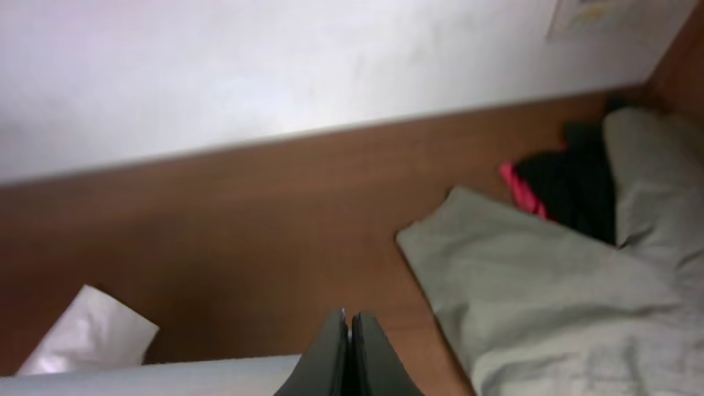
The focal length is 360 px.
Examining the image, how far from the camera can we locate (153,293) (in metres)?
0.579

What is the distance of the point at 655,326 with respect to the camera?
0.407 metres

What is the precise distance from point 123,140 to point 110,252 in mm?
229

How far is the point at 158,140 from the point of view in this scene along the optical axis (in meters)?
0.725

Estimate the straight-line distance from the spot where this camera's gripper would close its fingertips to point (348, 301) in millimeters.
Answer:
446

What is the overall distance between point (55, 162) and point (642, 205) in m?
1.065

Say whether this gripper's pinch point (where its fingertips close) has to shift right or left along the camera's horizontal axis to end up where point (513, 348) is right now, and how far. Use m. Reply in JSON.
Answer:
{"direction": "right", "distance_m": 0.195}

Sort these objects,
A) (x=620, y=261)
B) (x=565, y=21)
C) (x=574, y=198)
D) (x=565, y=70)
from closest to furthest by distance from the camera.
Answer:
1. (x=620, y=261)
2. (x=574, y=198)
3. (x=565, y=21)
4. (x=565, y=70)

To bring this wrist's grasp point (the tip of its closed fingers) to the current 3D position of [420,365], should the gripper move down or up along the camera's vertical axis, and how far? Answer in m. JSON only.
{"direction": "down", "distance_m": 0.183}

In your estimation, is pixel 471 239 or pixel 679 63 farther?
pixel 679 63

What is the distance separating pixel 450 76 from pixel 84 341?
0.752m

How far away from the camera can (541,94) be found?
2.303 feet

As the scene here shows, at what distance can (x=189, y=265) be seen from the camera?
23.63 inches

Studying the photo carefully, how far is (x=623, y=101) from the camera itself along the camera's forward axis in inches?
25.65

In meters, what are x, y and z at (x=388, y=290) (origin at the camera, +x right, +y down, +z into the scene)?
(0.059, 0.137, 0.524)

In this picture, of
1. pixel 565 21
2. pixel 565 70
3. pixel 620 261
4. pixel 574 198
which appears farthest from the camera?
pixel 565 70

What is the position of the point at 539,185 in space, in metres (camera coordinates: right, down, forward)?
(0.301, -0.019, 0.561)

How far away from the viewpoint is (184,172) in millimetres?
730

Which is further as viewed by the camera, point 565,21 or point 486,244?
point 565,21

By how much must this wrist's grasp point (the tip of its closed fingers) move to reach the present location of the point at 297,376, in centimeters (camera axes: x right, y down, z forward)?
(-0.8, -0.5, -3.5)

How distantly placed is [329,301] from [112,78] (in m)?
0.527

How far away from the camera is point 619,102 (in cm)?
65.0

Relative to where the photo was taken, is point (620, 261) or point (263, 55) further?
point (263, 55)

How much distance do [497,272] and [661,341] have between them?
18.2 centimetres

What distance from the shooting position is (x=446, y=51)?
2.019 feet

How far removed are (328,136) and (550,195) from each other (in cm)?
41.4

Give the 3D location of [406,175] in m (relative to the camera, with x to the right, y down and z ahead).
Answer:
(0.104, -0.039, 0.644)
